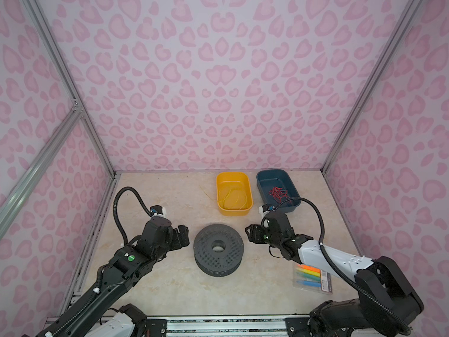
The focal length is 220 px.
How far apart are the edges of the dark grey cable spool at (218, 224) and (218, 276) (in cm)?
20.6
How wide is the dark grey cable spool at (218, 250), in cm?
19.5
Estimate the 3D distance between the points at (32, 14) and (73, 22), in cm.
11.1
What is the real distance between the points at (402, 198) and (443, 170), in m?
0.166
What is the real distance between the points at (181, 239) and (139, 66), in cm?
67.5
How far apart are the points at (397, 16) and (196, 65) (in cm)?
69.0
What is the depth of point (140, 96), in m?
0.948
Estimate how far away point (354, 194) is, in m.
1.047
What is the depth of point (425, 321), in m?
0.709
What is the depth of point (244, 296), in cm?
82.4
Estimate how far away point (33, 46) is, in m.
0.728
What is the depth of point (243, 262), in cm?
90.2
